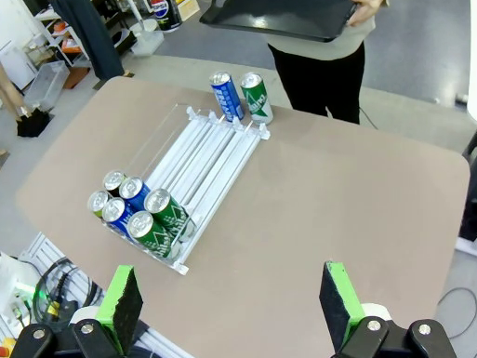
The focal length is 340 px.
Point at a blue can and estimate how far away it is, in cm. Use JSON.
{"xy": [133, 189], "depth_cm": 62.0}
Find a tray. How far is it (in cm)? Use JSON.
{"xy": [305, 7], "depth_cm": 70.2}
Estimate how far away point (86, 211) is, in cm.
82.1
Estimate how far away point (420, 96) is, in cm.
187.1
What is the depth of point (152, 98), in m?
1.016
